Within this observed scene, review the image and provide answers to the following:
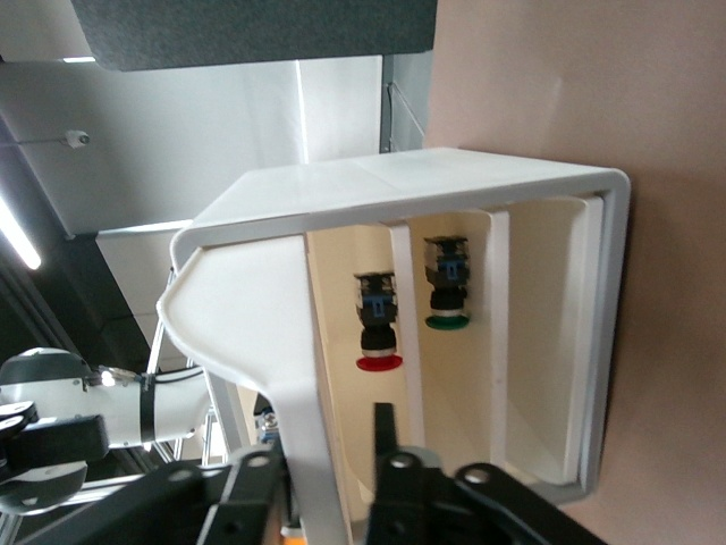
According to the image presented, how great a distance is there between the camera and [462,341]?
0.383 metres

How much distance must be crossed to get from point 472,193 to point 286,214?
0.371 ft

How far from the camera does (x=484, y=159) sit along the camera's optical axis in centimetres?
41.0

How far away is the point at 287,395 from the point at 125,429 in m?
0.543

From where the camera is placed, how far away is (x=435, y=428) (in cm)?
40.1

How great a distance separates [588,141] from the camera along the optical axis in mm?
334

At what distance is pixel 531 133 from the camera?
1.353 ft

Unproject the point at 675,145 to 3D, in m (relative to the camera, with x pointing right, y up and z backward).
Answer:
(0.183, 0.078, -0.258)

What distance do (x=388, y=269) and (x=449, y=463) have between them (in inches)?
7.33

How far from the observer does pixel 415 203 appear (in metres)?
0.267

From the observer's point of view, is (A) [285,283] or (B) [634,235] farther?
(B) [634,235]

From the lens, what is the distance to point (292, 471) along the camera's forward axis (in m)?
0.129

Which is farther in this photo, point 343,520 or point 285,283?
point 285,283

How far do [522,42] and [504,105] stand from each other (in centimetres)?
6.4

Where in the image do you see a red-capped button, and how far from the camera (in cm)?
(377, 329), 35.1 cm

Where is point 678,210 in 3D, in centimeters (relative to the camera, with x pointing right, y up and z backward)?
(18.7, 4.0, -26.0)

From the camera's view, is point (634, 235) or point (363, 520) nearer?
point (634, 235)

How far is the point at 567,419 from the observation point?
0.361 m
